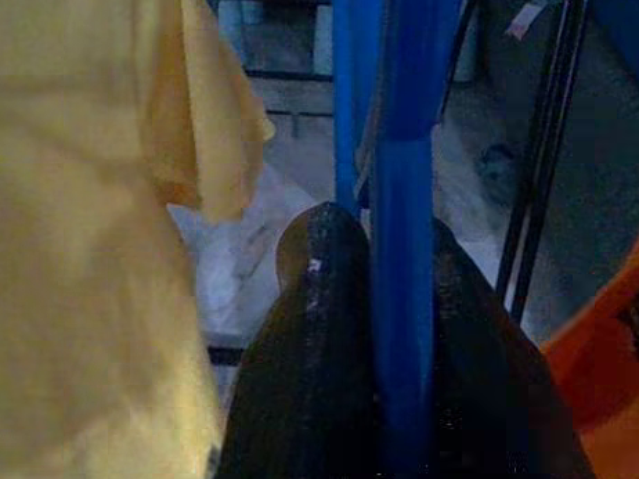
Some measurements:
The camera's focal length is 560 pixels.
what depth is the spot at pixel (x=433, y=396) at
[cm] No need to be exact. 6 cm
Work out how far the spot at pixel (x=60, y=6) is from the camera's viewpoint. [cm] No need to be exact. 27 cm
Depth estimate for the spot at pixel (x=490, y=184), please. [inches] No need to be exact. 46 in
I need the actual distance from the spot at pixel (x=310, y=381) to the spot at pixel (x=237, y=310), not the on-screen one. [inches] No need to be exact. 35 in
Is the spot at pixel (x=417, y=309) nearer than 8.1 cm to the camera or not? yes
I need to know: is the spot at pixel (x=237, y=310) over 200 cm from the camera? no
